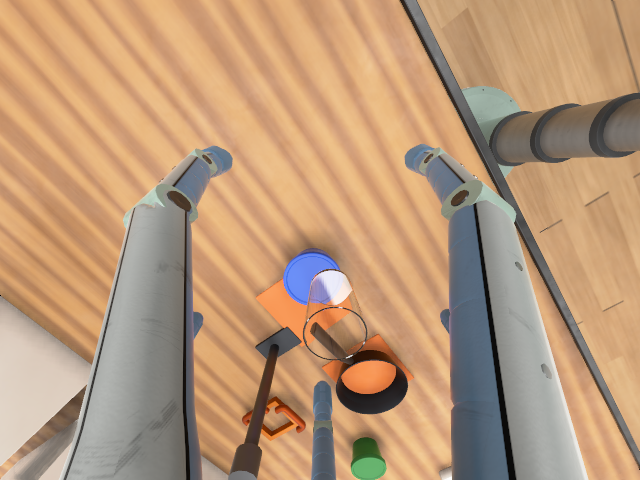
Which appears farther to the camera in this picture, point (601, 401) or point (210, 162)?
point (601, 401)

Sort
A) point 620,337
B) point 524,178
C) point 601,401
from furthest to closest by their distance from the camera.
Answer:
1. point 620,337
2. point 524,178
3. point 601,401

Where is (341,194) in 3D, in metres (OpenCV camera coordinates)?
(0.038, -0.079, 0.415)

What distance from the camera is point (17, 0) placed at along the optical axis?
1.089 ft

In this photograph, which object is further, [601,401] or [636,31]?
[636,31]

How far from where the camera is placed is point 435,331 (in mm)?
503

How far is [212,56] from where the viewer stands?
0.35 meters

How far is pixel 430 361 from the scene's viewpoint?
0.53 metres

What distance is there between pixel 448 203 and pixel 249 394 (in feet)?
2.11

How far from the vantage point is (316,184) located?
40.9 centimetres

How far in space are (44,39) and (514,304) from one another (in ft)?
2.01

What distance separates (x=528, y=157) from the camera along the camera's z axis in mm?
675

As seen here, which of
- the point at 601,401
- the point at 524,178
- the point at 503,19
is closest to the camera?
the point at 601,401

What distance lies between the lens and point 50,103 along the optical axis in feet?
1.22

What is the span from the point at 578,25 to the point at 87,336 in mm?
2114

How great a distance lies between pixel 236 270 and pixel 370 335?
308 mm

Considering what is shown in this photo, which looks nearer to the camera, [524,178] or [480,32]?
[480,32]

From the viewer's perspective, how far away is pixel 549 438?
0.03 meters

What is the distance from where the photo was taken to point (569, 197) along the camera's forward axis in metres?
1.31

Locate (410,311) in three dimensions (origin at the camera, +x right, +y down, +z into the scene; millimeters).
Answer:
(186, 147, 487)

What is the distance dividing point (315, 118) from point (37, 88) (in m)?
0.43

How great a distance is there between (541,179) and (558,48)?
59.6 cm

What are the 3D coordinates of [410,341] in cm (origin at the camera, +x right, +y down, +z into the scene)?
(19.4, 21.8, 51.0)
